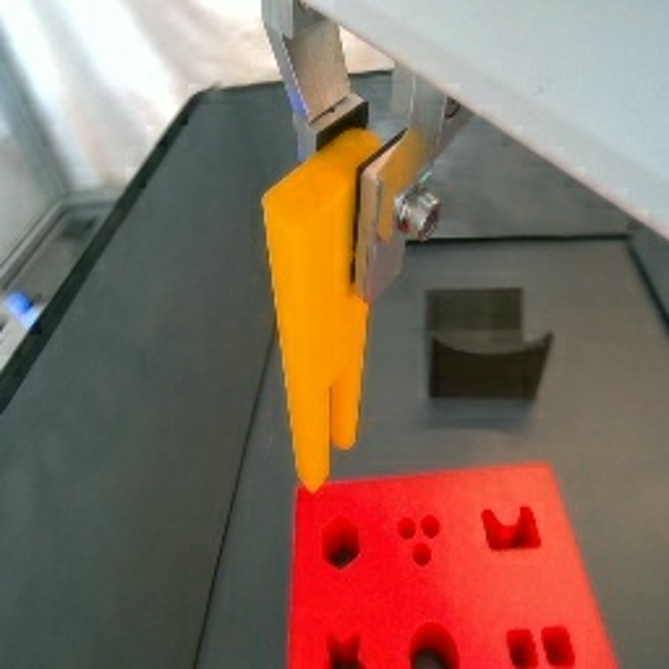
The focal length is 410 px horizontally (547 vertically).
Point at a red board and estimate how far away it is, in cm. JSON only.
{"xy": [474, 568], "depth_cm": 32.3}
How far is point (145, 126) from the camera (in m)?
0.867
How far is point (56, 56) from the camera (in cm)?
80.4
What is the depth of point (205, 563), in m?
0.389
